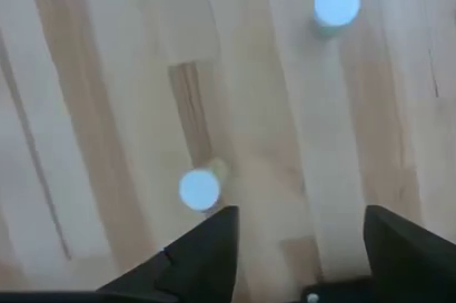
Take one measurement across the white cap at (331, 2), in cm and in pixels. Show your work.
Physical size: about 2.5 cm
Endpoints: (315, 2), (359, 2)
Apparent size = 359 - 315 = 44 px
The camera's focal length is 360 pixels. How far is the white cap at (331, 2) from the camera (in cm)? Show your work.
Depth = focal length * physical size / apparent size = 360 * 2.5 / 44 = 20.5 cm
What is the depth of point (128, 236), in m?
0.310
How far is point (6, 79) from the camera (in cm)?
29.0
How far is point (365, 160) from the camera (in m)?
0.283
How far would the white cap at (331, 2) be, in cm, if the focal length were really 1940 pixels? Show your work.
Depth = focal length * physical size / apparent size = 1940 * 2.5 / 44 = 110.2 cm
